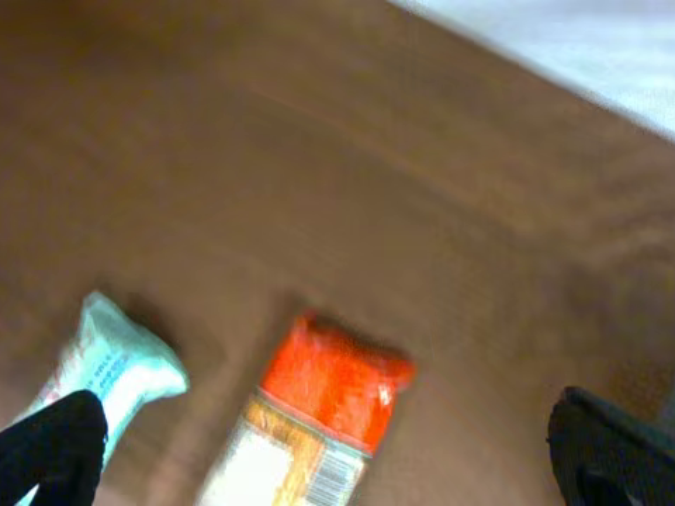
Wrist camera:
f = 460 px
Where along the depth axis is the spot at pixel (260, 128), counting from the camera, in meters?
0.371 meters.
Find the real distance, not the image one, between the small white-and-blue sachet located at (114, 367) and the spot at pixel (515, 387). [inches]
Looks like 10.7 inches.
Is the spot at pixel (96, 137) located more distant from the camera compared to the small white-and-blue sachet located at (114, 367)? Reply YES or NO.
YES
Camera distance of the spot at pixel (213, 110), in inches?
Depth: 14.7 inches.
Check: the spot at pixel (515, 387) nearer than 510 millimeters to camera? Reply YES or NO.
YES
